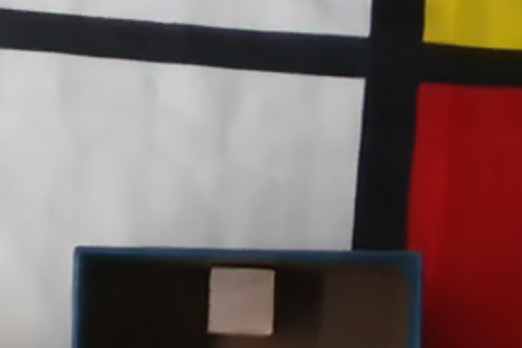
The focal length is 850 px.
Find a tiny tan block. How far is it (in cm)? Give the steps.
Location: (243, 286)
Edges: (209, 302), (274, 302)
Size in the image = 274 - 209 = 65 px
True size ≈ 3.0 cm
Distance from the camera = focal length × true size / size in the image = 850 × 3.0 / 65 = 39.2 cm
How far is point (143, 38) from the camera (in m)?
0.434
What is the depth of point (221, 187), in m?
0.429
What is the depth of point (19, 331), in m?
0.422
